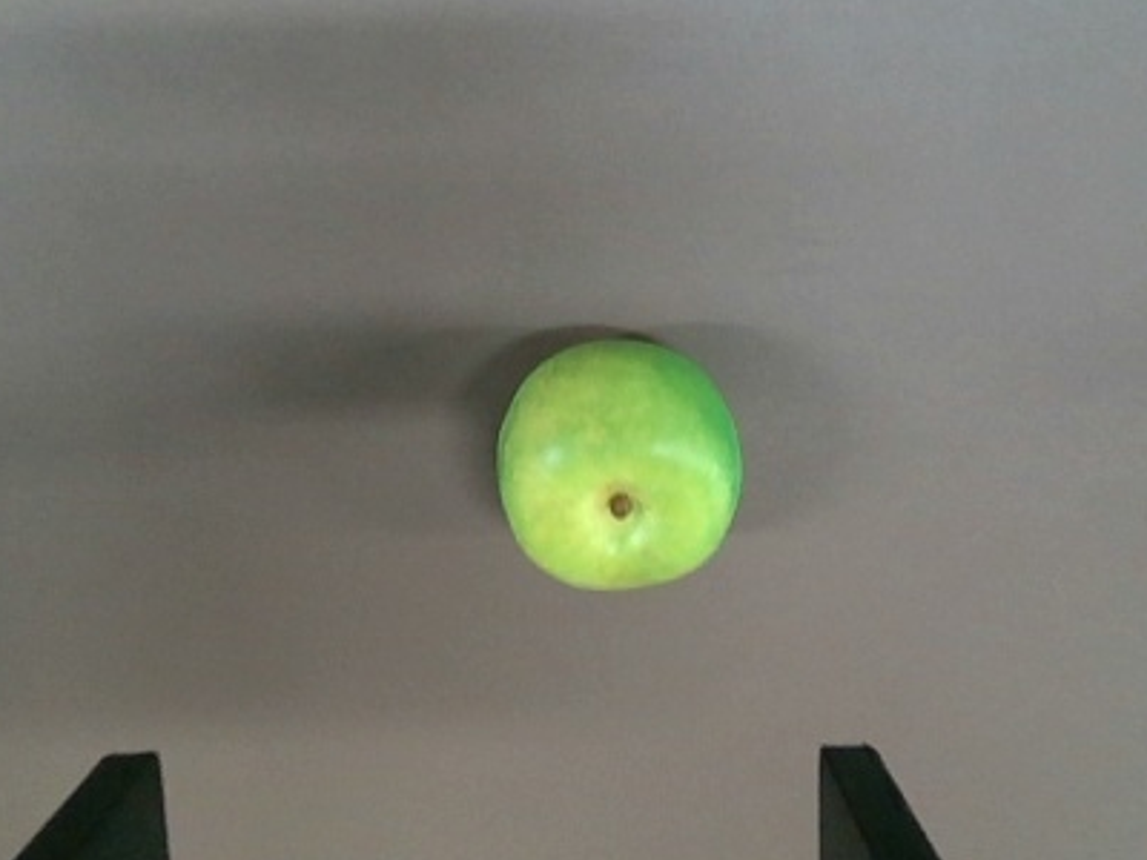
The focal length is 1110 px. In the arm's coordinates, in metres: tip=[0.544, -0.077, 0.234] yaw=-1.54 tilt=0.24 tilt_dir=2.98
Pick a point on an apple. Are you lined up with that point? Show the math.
Apple: at (620, 462)
Spot straight below the gripper: (559, 295)
Offset right in the picture ≈ 0.021 m
Offset up in the picture ≈ -0.036 m
Picture right, in the arm's axes = (cos(yaw), sin(yaw)) = (cos(-1.54), sin(-1.54)) = (0.031, -1.000)
Picture up, in the arm's axes = (-sin(yaw), cos(yaw)) = (1.000, 0.031)
Move = offset right * picture right + offset up * picture up = 0.021 * (0.031, -1.000) + (-0.036) * (1.000, 0.031) = (-0.035, -0.022) m
Target = tip + move = (0.544, -0.077) + (-0.035, -0.022) = (0.509, -0.099) m
Length of the move = sqrt((-0.035)^2 + (-0.022)^2) = 0.041 m
Lined up (within 0.02 m)? 0.041 >= 0.02, so no
